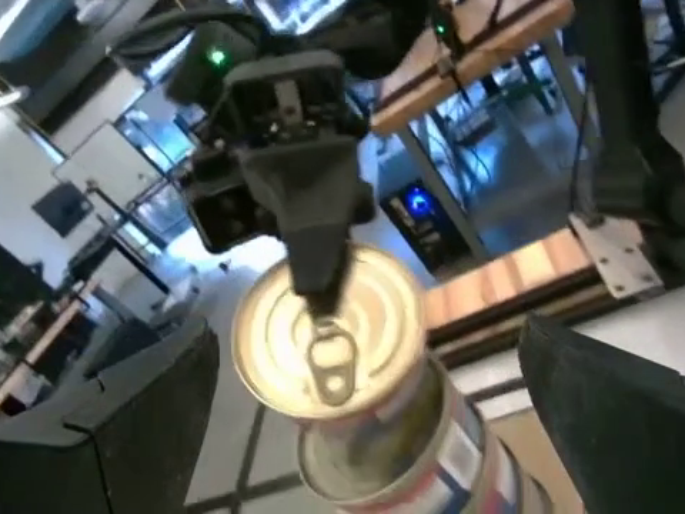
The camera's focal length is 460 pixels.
[request] quick q: the spot at (22, 180) farther from cam than the spot at (565, 234)?
[reply] Yes.
[request] Please determine how far apart the spot at (90, 311) and the spot at (507, 222) are. Tell me briefly.
[reply] ~2.91 m
[request] What's the z-distance of the spot at (90, 311) from the camera? Tell me briefly.
[reply] Roughly 3.31 m from the viewpoint.
[request] Give me the direct distance from the spot at (236, 381) to the spot at (565, 234). Answer in a sentence.
[reply] The distance is about 2.25 m.
